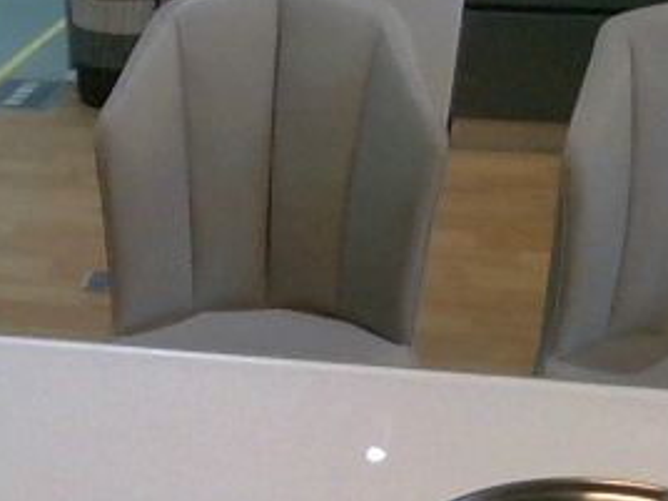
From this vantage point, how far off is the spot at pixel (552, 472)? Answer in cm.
Roughly 73.0 cm.
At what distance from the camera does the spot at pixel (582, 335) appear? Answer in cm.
Around 149.4 cm.
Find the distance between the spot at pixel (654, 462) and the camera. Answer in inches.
Its depth is about 29.7 in.
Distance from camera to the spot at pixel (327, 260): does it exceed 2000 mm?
No.
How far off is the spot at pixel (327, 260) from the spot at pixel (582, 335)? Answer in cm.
Around 38.7 cm, point to point.
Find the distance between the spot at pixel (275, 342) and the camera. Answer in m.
Maybe 1.475 m.
